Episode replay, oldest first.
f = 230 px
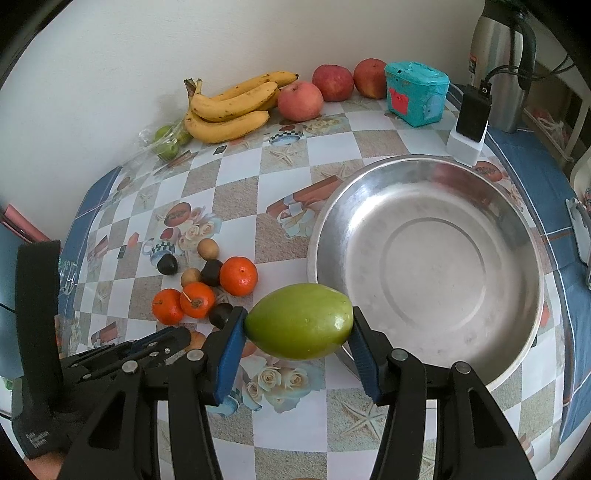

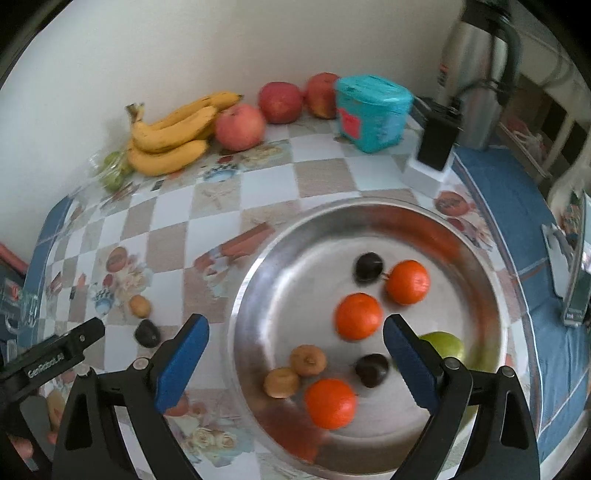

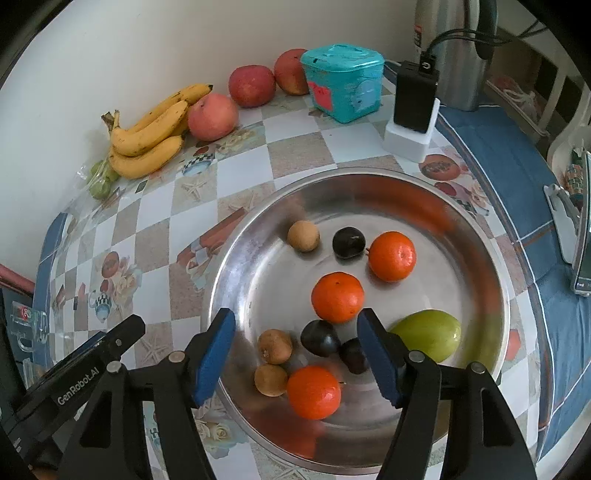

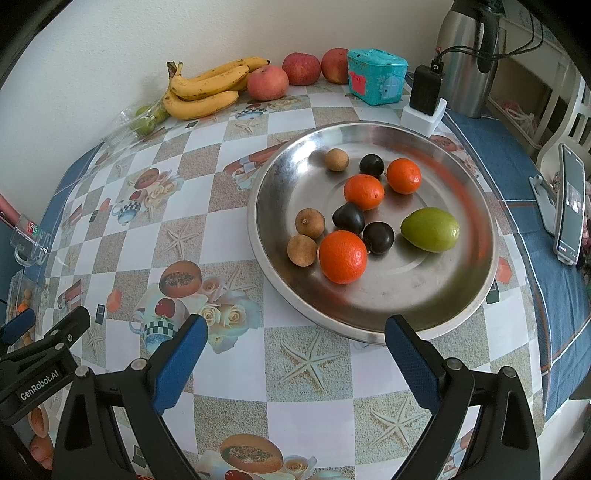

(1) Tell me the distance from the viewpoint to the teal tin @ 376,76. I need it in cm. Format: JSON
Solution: {"result_cm": 23.9}
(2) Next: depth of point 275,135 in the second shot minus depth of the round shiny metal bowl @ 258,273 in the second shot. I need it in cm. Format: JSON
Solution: {"result_cm": 12.6}
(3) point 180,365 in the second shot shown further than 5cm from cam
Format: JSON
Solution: {"result": true}
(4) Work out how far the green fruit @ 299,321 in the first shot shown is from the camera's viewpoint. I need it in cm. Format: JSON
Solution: {"result_cm": 9.3}
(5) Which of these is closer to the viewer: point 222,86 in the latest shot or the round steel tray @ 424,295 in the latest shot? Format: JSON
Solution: {"result": "round steel tray @ 424,295 in the latest shot"}
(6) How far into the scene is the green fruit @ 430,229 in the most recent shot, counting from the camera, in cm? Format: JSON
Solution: {"result_cm": 15.9}
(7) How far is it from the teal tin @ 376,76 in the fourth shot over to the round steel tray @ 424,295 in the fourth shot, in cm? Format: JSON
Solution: {"result_cm": 30.2}
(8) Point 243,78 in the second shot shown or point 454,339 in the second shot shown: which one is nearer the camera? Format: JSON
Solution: {"result": "point 454,339 in the second shot shown"}
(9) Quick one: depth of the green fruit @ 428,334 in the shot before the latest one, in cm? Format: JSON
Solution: {"result_cm": 11.9}
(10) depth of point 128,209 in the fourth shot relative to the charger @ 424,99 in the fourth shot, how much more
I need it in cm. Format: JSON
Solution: {"result_cm": 5.3}
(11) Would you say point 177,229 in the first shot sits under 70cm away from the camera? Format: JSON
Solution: {"result": true}
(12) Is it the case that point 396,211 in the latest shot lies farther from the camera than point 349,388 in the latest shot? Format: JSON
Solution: {"result": true}
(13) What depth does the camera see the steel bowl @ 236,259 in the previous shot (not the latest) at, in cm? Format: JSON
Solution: {"result_cm": 17.6}
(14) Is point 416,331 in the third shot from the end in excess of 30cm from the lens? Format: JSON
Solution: {"result": false}
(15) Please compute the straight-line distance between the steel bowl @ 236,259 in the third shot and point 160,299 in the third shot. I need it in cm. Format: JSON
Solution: {"result_cm": 11.2}
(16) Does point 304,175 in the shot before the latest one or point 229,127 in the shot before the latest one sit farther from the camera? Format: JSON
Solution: {"result": "point 229,127 in the shot before the latest one"}
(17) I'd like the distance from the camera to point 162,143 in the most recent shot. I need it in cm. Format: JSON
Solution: {"result_cm": 32.1}
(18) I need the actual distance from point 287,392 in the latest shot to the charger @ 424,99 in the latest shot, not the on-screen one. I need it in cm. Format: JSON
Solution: {"result_cm": 36.2}
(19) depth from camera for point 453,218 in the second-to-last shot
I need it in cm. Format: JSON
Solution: {"result_cm": 14.7}
